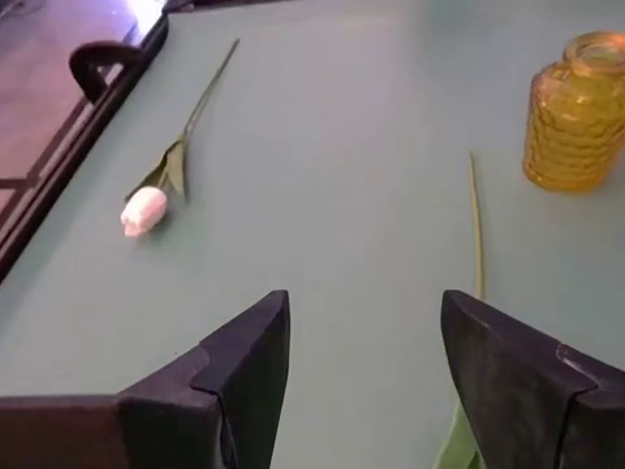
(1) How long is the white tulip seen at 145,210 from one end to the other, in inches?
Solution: Around 1.8 inches, longest side.
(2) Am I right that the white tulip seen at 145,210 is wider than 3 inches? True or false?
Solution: False.
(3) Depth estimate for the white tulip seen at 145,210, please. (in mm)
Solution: Somewhere near 354 millimetres.
